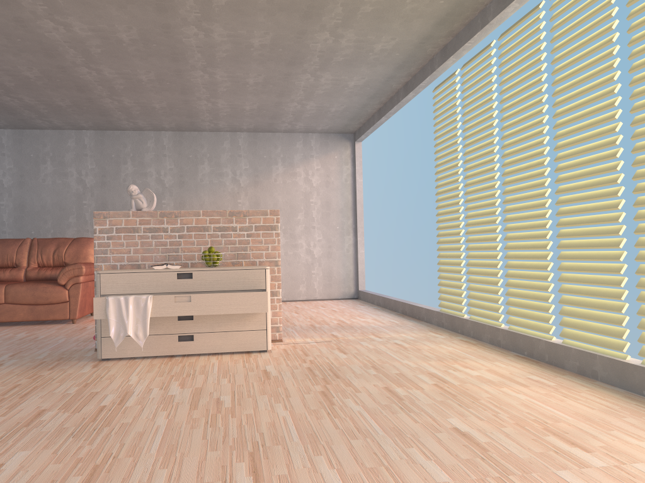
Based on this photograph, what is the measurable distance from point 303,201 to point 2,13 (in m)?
4.77

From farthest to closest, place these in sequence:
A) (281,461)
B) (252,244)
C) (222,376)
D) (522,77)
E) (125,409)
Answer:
(252,244)
(522,77)
(222,376)
(125,409)
(281,461)

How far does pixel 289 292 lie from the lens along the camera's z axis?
8124 mm

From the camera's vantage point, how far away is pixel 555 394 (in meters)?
2.66

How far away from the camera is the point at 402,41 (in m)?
4.72

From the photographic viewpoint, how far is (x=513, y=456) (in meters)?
1.88

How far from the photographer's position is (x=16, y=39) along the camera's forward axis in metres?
4.47

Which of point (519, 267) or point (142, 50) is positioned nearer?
point (519, 267)

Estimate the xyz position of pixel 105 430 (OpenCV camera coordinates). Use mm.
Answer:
(-882, 770, 2271)

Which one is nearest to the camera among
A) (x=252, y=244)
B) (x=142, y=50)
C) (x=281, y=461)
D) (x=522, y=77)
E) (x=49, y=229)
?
(x=281, y=461)

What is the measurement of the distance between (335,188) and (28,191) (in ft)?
13.9

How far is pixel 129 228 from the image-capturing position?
4267 millimetres

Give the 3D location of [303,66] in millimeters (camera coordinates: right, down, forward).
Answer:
(-182, -1658, 5278)

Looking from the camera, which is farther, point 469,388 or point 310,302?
point 310,302

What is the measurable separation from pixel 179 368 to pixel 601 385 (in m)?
2.39

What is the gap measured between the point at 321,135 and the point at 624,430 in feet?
21.8

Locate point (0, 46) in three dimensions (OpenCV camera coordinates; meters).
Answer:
(-2.66, -1.61, 4.60)

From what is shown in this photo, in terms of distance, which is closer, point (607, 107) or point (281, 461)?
point (281, 461)

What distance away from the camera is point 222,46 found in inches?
186

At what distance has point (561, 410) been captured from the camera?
2.40m

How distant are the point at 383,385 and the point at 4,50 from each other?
4216mm

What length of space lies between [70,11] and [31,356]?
250 centimetres

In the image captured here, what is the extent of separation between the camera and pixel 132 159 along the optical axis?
25.6 feet
